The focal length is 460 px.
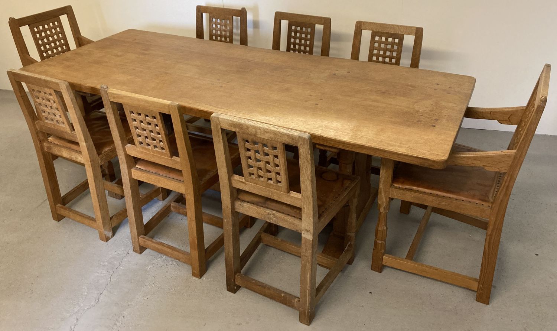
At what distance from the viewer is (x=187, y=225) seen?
2811 mm

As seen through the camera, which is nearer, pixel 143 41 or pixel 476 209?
pixel 476 209

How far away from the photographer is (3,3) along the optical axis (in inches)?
177

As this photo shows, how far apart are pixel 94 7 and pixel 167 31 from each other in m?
0.76

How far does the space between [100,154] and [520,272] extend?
232 cm

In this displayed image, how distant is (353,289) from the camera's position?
2332mm

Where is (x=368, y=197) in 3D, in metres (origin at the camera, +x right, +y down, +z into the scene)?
(0.56, 0.20, 2.89)

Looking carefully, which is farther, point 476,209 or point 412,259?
point 412,259

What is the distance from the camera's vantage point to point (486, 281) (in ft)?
7.15

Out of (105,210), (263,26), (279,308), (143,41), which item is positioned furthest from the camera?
(263,26)

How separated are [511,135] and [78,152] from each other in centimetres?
323

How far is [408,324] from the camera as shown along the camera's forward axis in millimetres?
2133

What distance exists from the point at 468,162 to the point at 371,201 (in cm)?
95

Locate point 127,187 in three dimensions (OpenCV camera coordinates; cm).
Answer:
(-77, 11, 239)

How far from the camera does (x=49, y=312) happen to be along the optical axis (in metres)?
2.25

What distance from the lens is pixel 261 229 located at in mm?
2525

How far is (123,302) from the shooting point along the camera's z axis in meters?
2.29

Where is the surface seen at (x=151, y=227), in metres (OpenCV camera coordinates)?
(-0.73, 0.36, 2.67)

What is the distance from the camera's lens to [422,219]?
2.67m

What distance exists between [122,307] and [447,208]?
1610mm

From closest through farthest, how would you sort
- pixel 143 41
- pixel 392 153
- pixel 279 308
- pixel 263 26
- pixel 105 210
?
pixel 392 153, pixel 279 308, pixel 105 210, pixel 143 41, pixel 263 26

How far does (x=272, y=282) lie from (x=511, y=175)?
1.24 meters

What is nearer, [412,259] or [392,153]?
[392,153]
